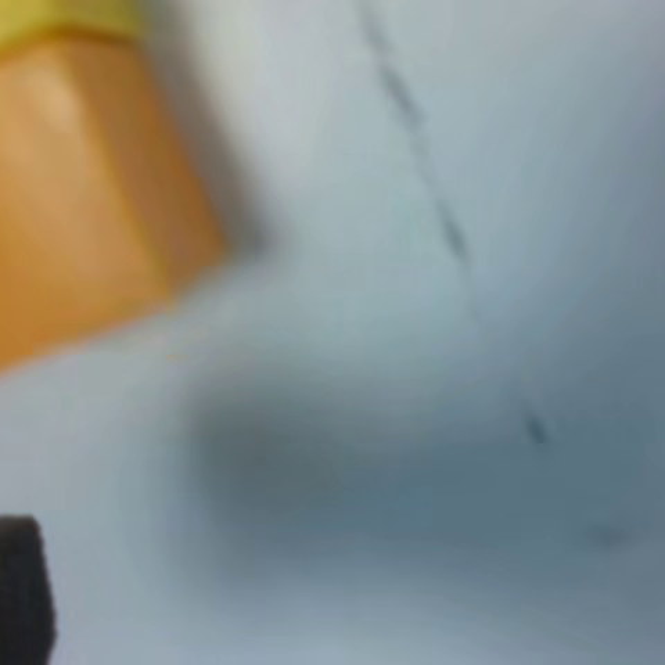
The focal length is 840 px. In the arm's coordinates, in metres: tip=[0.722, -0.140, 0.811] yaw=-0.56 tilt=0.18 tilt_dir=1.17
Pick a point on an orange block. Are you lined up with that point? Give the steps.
Orange block: pixel (58, 218)
Spot straight below the gripper: (358, 445)
Offset right in the image ≈ -0.046 m
Offset up in the image ≈ 0.044 m
Image right, in the arm's axes = (cos(yaw), sin(yaw)) = (cos(-0.56), sin(-0.56)) = (0.847, -0.531)
Image up, in the arm's axes = (-sin(yaw), cos(yaw)) = (0.531, 0.847)
Move = offset right * image right + offset up * image up = -0.046 * (0.847, -0.531) + 0.044 * (0.531, 0.847) = (-0.016, 0.062) m
Goal = tip + move = (0.722, -0.140) + (-0.016, 0.062) = (0.706, -0.078) m
Length of the move = sqrt((-0.016)^2 + 0.062^2) = 0.064 m
Lined up (within 0.02 m)? 0.064 >= 0.02, so no
